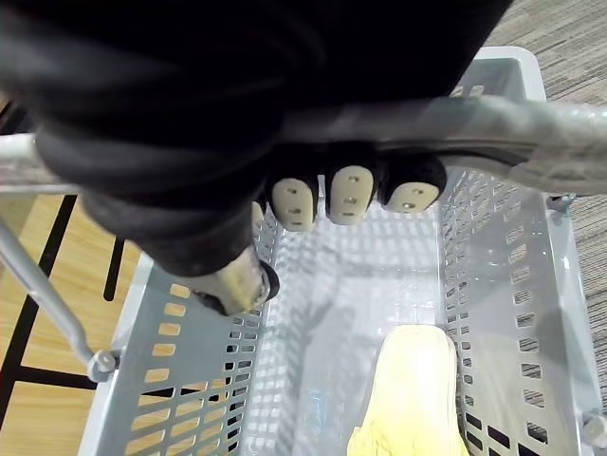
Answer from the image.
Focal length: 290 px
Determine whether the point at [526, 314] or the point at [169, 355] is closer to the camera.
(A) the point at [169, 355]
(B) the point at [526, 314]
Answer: (B)
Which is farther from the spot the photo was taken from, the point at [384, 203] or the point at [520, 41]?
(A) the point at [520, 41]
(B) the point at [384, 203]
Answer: (A)
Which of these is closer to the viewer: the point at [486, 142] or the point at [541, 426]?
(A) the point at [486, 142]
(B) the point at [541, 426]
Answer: (A)
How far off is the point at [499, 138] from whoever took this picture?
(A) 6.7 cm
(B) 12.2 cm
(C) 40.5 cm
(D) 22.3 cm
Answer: (A)
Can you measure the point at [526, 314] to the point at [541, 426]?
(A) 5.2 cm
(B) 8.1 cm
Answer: (A)
